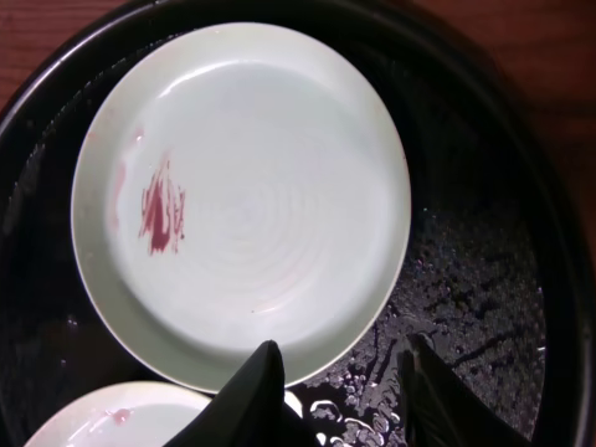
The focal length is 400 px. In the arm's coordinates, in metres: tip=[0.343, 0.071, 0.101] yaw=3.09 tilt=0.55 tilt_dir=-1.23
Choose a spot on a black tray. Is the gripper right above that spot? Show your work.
Black tray: pixel (31, 352)
Where the gripper would land: (377, 312)
Gap right in the image ~ -0.214 m
Gap up in the image ~ -0.035 m
Image right, in the arm's axes = (cos(yaw), sin(yaw)) = (cos(3.09), sin(3.09)) = (-0.999, 0.052)
Image up, in the arm's axes = (-sin(yaw), cos(yaw)) = (-0.052, -0.999)
Move = gap right * image right + gap up * image up = -0.214 * (-0.999, 0.052) + (-0.035) * (-0.052, -0.999) = (0.216, 0.024) m
Goal = tip + move = (0.343, 0.071) + (0.216, 0.024) = (0.559, 0.095) m
Length of the move = sqrt(0.216**2 + 0.024**2) = 0.217 m
Lined up (within 0.02 m)? 0.217 >= 0.02, so no
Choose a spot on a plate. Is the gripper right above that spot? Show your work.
Plate: pixel (241, 190)
Where the gripper would land: (377, 312)
Gap right in the image ~ -0.073 m
Gap up in the image ~ 0.060 m
Image right, in the arm's axes = (cos(yaw), sin(yaw)) = (cos(3.09), sin(3.09)) = (-0.999, 0.052)
Image up, in the arm's axes = (-sin(yaw), cos(yaw)) = (-0.052, -0.999)
Move = gap right * image right + gap up * image up = -0.073 * (-0.999, 0.052) + 0.060 * (-0.052, -0.999) = (0.070, -0.064) m
Goal = tip + move = (0.343, 0.071) + (0.070, -0.064) = (0.413, 0.007) m
Length of the move = sqrt(0.070**2 + (-0.064)**2) = 0.095 m
Lined up (within 0.02 m)? 0.095 >= 0.02, so no
